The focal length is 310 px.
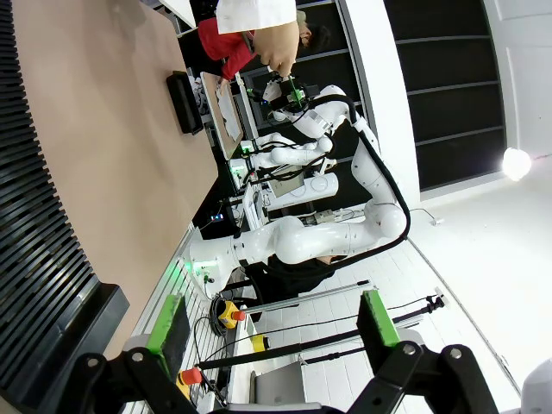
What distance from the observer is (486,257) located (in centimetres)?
330.7

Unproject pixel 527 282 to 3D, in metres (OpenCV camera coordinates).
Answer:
(2.834, 0.797, 2.642)

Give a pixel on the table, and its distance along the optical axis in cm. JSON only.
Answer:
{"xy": [113, 155], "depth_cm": 43.7}

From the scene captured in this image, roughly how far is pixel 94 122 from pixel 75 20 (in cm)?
17.8

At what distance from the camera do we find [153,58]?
686mm

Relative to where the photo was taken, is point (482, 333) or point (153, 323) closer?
point (153, 323)

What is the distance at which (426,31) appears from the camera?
13.376 feet

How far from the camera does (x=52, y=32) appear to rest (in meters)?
0.293

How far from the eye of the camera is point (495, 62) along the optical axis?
13.816 ft

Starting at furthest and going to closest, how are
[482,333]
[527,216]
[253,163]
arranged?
[527,216] → [482,333] → [253,163]

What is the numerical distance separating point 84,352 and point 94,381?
0.199 metres

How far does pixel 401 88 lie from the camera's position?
14.517 feet

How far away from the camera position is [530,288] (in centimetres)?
253.6

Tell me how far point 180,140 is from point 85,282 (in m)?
0.570

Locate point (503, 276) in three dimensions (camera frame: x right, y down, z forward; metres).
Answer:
(2.645, 0.753, 2.906)

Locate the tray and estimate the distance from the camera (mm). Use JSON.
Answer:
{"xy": [185, 102], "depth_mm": 785}

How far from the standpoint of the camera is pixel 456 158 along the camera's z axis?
500.7 cm

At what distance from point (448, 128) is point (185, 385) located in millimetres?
5593

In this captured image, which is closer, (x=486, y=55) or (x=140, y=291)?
(x=140, y=291)

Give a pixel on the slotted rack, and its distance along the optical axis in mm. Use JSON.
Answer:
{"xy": [34, 216], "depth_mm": 228}
